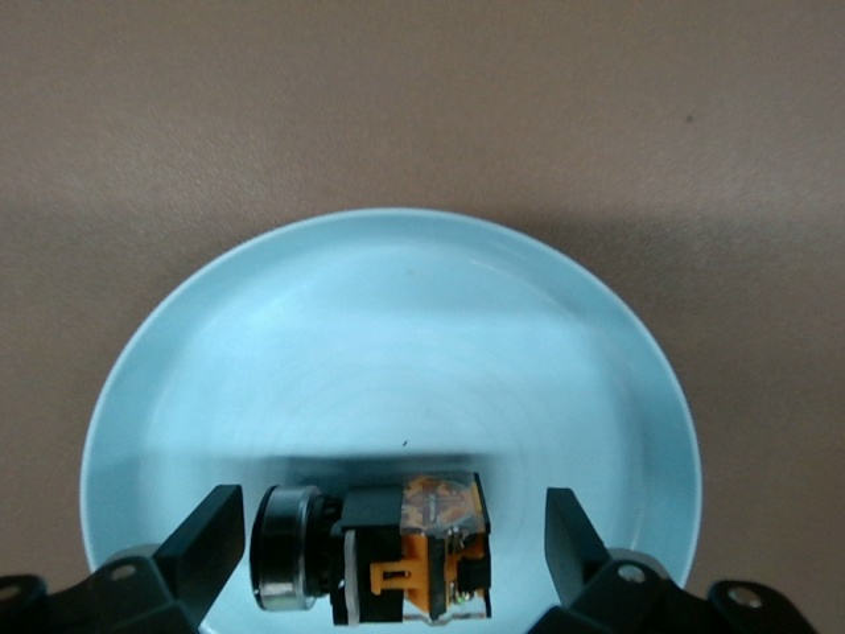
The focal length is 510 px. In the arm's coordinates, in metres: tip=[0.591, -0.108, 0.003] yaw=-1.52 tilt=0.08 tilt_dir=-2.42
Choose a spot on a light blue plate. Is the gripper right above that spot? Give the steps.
Light blue plate: pixel (357, 346)
Spot straight below the gripper: (394, 516)
Error right in the picture ≈ -0.010 m
Error up in the picture ≈ 0.055 m
Picture right, in the arm's axes = (cos(yaw), sin(yaw)) = (cos(-1.52), sin(-1.52)) = (0.051, -0.999)
Picture up, in the arm's axes = (-sin(yaw), cos(yaw)) = (0.999, 0.051)
Move = error right · picture right + error up · picture up = -0.010 · (0.051, -0.999) + 0.055 · (0.999, 0.051) = (0.054, 0.013) m
Target = tip + move = (0.591, -0.108) + (0.054, 0.013) = (0.645, -0.095) m
Length of the move = √(0.054² + 0.013²) = 0.056 m
Lined up (within 0.02 m)? 0.056 ≥ 0.02, so no
